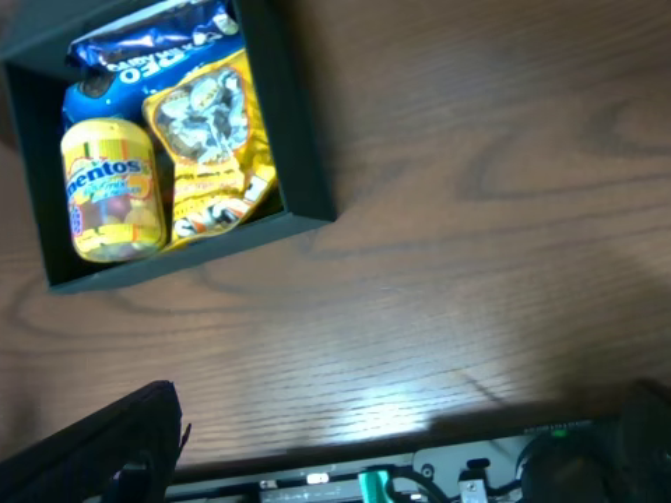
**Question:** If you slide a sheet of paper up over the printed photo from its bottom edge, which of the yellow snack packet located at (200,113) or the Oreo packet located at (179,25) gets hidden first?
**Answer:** the yellow snack packet

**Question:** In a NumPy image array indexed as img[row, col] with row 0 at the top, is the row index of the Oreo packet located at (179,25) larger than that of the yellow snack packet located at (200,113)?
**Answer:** no

